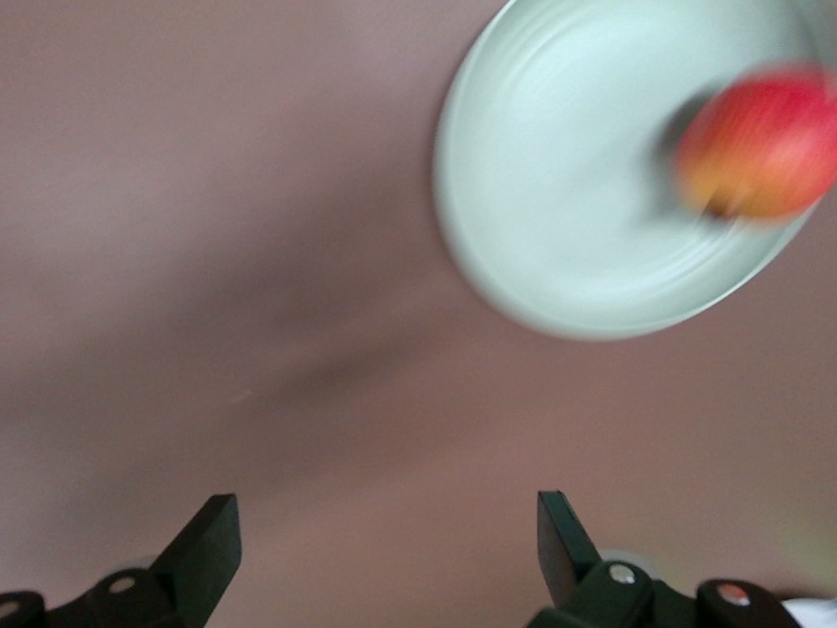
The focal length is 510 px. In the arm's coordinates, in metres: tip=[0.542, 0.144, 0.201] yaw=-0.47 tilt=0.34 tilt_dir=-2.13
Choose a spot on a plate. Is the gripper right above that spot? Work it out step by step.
Plate: at (574, 196)
Going straight down, the gripper lands at: (411, 274)
Error right in the picture ≈ 0.102 m
Error up in the picture ≈ 0.053 m
Picture right, in the arm's axes = (cos(yaw), sin(yaw)) = (cos(-0.47), sin(-0.47)) = (0.892, -0.453)
Picture up, in the arm's axes = (-sin(yaw), cos(yaw)) = (0.453, 0.892)
Move = error right · picture right + error up · picture up = 0.102 · (0.892, -0.453) + 0.053 · (0.453, 0.892) = (0.115, 0.001) m
Target = tip + move = (0.542, 0.144) + (0.115, 0.001) = (0.657, 0.145) m
Distance to move = √(0.115² + 0.001²) = 0.115 m
Lined up (within 0.02 m)? 0.115 ≥ 0.02, so no
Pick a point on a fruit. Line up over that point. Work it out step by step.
Fruit: at (765, 144)
Going straight down, the gripper lands at: (411, 274)
Error right in the picture ≈ 0.181 m
Error up in the picture ≈ 0.091 m
Picture right, in the arm's axes = (cos(yaw), sin(yaw)) = (cos(-0.47), sin(-0.47)) = (0.892, -0.453)
Picture up, in the arm's axes = (-sin(yaw), cos(yaw)) = (0.453, 0.892)
Move = error right · picture right + error up · picture up = 0.181 · (0.892, -0.453) + 0.091 · (0.453, 0.892) = (0.203, -0.001) m
Target = tip + move = (0.542, 0.144) + (0.203, -0.001) = (0.745, 0.143) m
Distance to move = √(0.203² + (-0.001)²) = 0.203 m
Lined up already (within 0.02 m)? 0.203 ≥ 0.02, so no
